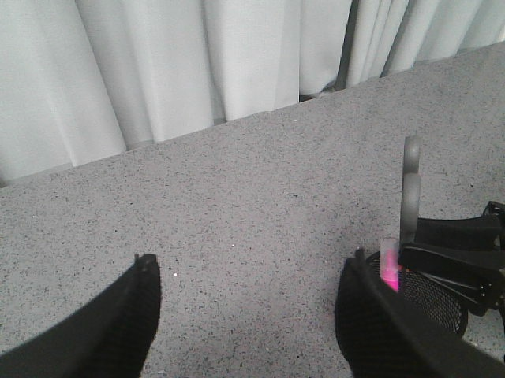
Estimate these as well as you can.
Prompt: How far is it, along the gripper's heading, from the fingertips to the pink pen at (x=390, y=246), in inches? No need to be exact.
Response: 5

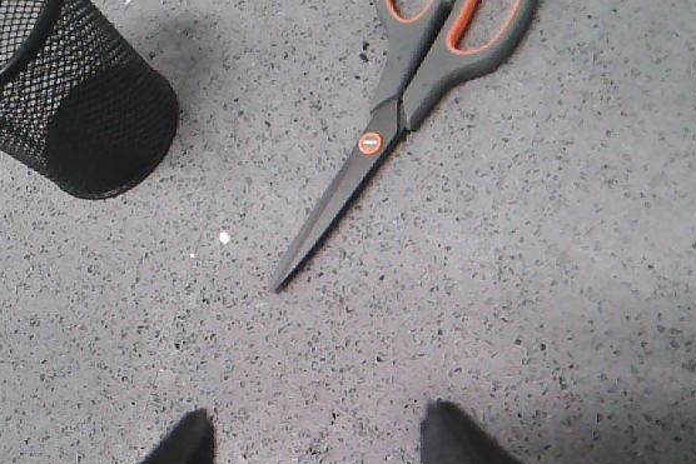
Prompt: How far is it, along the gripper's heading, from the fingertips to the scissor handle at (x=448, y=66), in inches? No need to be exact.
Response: 8

